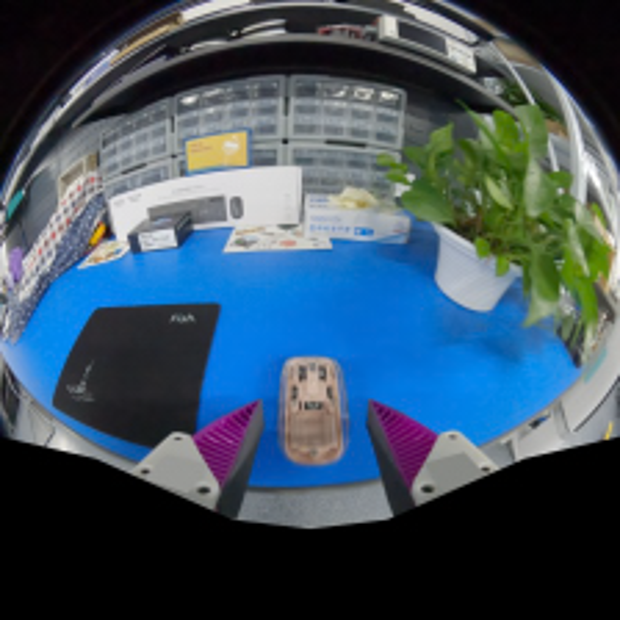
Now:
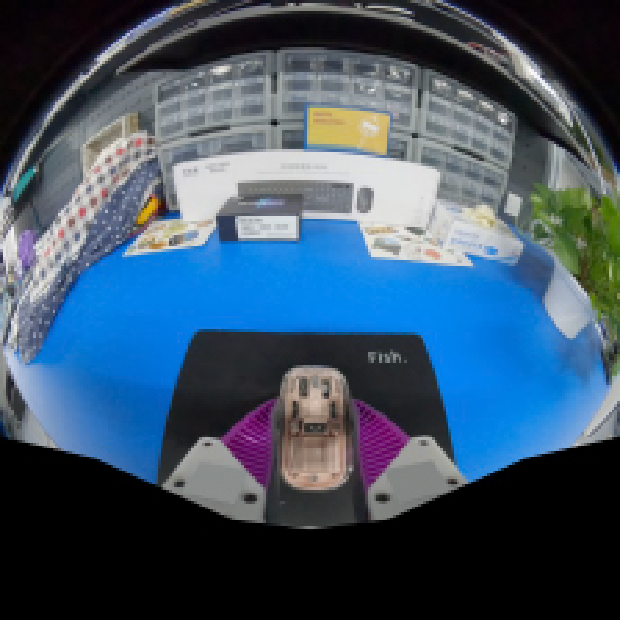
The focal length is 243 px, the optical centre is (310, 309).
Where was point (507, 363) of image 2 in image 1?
[317, 329]
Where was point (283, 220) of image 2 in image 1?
[165, 232]
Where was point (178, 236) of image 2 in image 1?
[111, 252]
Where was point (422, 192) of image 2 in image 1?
[286, 190]
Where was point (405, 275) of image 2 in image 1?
[243, 262]
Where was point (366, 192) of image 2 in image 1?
[236, 200]
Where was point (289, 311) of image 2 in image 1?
[145, 293]
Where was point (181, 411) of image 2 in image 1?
[76, 349]
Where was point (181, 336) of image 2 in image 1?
[90, 312]
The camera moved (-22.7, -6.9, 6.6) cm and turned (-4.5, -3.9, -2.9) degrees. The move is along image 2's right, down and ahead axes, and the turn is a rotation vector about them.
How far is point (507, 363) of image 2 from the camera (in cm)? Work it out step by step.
Same point in image 1: (317, 329)
Lens distortion: too large to triangulate
Depth by eye ≈ 22.6 cm
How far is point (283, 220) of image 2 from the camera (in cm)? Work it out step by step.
Same point in image 1: (165, 232)
Lens distortion: too large to triangulate
Depth by eye ≈ 37.1 cm
